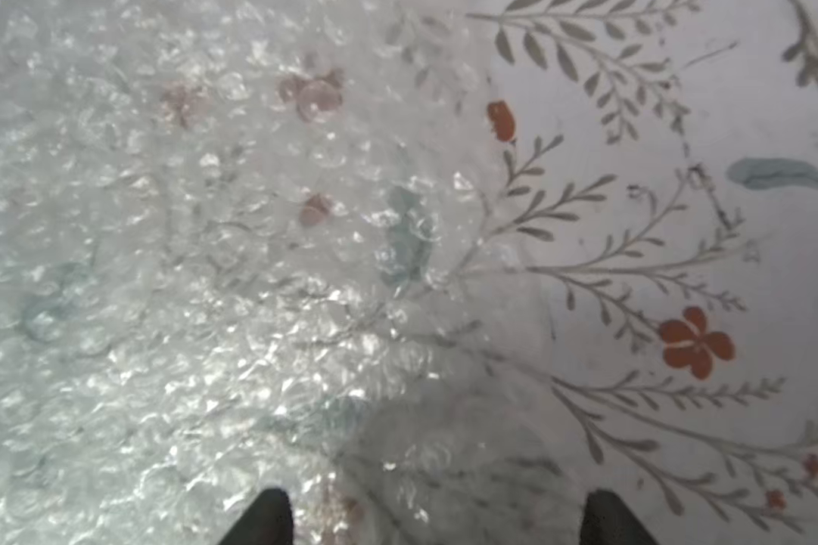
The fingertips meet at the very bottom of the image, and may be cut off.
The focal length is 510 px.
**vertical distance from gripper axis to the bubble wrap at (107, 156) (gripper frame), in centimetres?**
To line the gripper up with the bubble wrap in its own frame, it must move 4.5 cm up.

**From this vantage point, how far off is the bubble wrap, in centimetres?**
The picture puts the bubble wrap at a depth of 13.5 cm.

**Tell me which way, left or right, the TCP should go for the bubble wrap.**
For alignment with the bubble wrap, the direction of travel is left.

